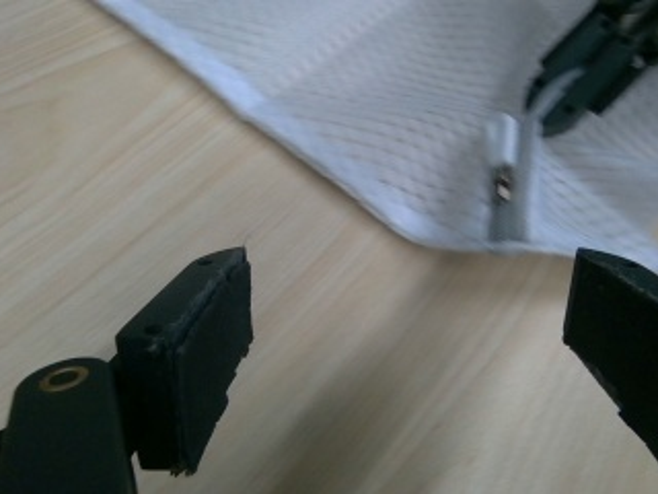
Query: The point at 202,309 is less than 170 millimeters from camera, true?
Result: yes
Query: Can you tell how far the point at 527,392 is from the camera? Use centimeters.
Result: Approximately 14.5 centimeters.
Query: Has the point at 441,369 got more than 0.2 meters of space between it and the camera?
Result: no
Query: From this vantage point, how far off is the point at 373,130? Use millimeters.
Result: 179 millimeters.
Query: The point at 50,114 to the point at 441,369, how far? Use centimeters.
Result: Roughly 16.5 centimeters in a straight line.
